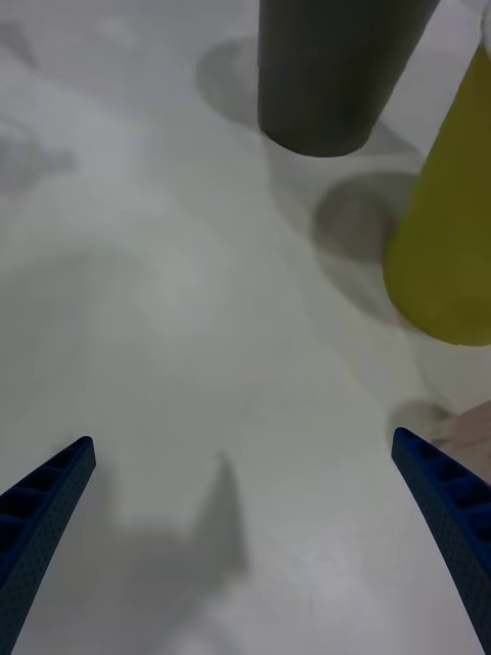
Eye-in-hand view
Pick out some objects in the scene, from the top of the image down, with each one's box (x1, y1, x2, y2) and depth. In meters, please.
dark gray cup: [259, 0, 438, 157]; 0.401 m
yellow cup: [384, 11, 491, 346]; 0.333 m

